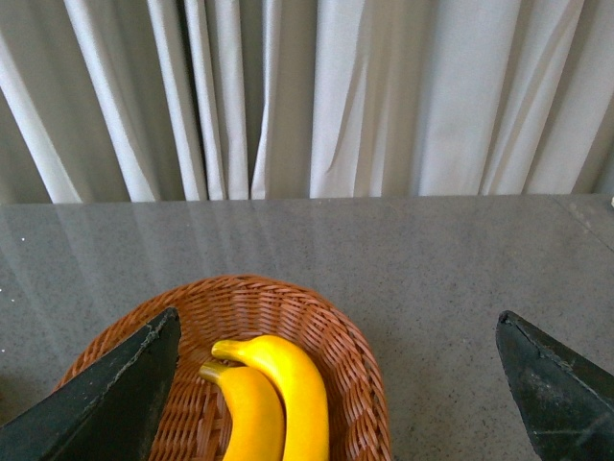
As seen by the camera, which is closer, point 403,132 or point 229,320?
point 229,320

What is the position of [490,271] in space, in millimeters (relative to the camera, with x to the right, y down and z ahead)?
(237, 47, 490)

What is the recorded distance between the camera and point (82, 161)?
0.645m

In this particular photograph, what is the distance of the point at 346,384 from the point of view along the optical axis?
296 millimetres

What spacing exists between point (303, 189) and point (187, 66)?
0.262m

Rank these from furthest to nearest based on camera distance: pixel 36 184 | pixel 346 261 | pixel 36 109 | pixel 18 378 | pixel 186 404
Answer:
1. pixel 36 184
2. pixel 36 109
3. pixel 346 261
4. pixel 18 378
5. pixel 186 404

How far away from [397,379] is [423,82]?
0.426 m

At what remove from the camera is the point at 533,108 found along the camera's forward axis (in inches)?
21.57

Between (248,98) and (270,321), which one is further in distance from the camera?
(248,98)

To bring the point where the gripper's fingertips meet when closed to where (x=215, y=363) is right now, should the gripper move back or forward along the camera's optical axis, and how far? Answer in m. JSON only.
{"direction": "forward", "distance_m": 0.240}

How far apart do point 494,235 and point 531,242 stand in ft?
0.160

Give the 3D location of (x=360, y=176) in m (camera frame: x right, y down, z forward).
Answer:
(0.088, -0.097, 0.630)

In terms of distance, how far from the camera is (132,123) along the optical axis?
0.591 meters

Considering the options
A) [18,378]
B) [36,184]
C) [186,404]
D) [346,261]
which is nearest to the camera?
[186,404]

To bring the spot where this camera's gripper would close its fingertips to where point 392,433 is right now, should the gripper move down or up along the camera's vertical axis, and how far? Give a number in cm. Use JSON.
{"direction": "down", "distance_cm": 14.3}

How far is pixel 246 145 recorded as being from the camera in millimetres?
602

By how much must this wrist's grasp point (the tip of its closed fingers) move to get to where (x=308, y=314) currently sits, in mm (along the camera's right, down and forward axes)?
(-7, 50, 249)

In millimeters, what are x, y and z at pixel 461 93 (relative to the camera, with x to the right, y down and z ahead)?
(223, -203, 546)

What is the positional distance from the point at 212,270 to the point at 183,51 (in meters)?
0.311

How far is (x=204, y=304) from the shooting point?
1.217 ft

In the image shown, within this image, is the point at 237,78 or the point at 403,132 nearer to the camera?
the point at 237,78

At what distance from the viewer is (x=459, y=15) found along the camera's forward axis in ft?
1.610

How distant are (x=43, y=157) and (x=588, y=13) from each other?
2.673 ft

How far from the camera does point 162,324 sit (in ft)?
0.289

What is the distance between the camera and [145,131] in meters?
0.616

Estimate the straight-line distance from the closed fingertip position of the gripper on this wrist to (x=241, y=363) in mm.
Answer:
272

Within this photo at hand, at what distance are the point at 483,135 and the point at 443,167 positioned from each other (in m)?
0.075
